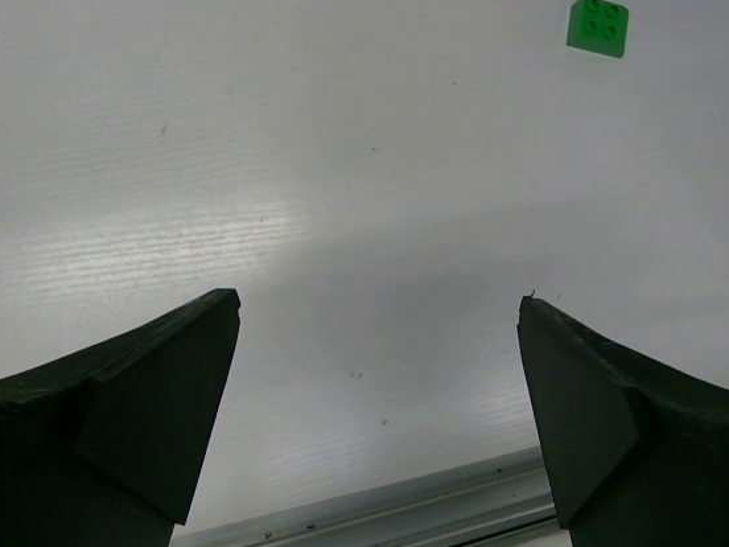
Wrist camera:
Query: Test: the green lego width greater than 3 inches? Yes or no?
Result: no
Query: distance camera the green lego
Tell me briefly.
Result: 15.0 inches from the camera.
